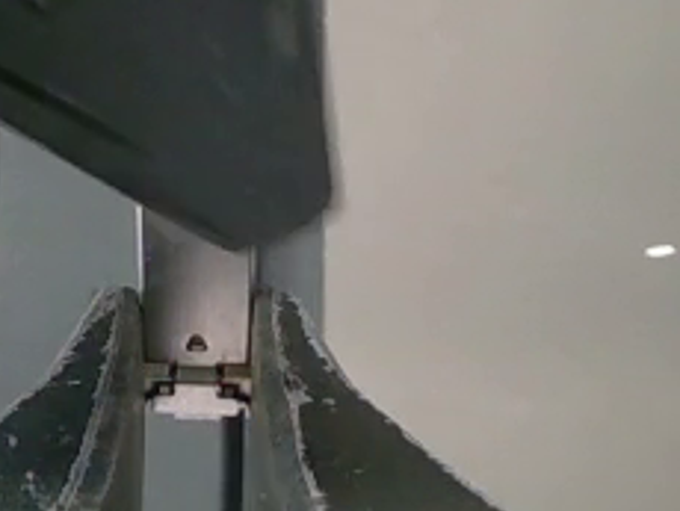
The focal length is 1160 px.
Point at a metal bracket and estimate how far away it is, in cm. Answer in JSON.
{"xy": [196, 285], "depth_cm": 13.5}
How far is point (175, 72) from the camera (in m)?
0.102
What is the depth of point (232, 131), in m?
0.107
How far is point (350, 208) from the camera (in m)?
0.424
